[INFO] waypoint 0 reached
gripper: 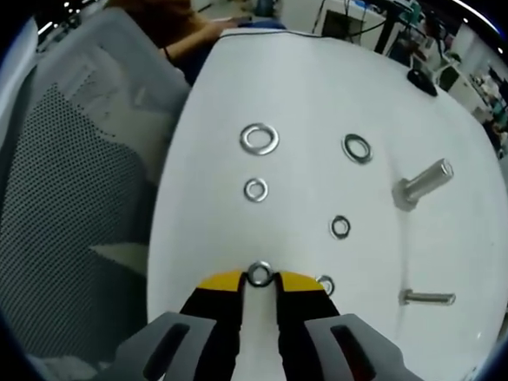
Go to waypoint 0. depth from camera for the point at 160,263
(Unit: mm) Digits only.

124

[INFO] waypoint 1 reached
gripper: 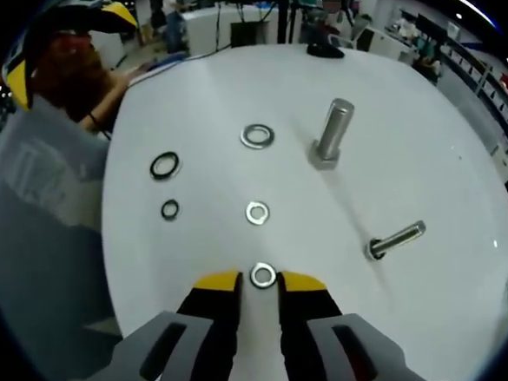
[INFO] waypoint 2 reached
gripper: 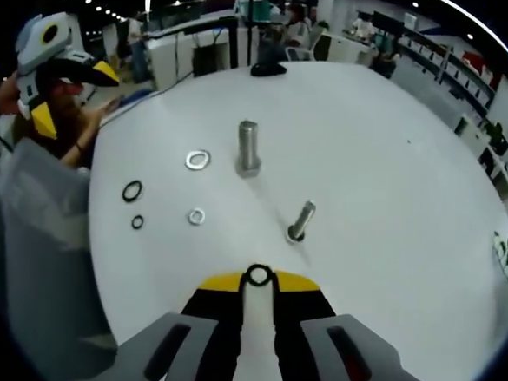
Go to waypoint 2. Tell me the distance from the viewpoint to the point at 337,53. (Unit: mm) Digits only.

2313

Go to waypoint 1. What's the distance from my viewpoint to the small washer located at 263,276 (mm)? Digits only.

122

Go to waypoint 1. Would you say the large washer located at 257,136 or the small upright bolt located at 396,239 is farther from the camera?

large washer

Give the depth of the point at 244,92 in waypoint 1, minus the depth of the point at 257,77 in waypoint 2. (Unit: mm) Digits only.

-195

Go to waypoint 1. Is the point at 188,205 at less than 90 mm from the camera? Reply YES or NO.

NO

